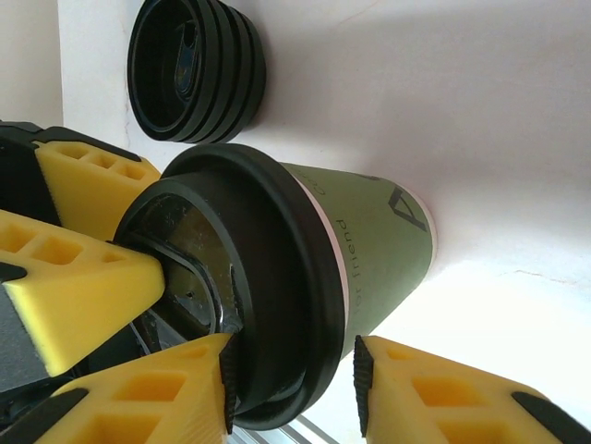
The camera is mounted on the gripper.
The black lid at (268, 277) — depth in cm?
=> 8.8 centimeters
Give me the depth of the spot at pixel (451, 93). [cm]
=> 16.3 centimeters
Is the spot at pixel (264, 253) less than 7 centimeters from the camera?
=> no
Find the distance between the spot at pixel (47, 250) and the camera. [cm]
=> 10.1 centimeters
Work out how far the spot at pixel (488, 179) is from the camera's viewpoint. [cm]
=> 15.7 centimeters
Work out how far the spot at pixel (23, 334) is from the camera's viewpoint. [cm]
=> 9.4 centimeters
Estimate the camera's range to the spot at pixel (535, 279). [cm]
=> 15.0 centimeters
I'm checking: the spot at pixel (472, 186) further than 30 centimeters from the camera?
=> no
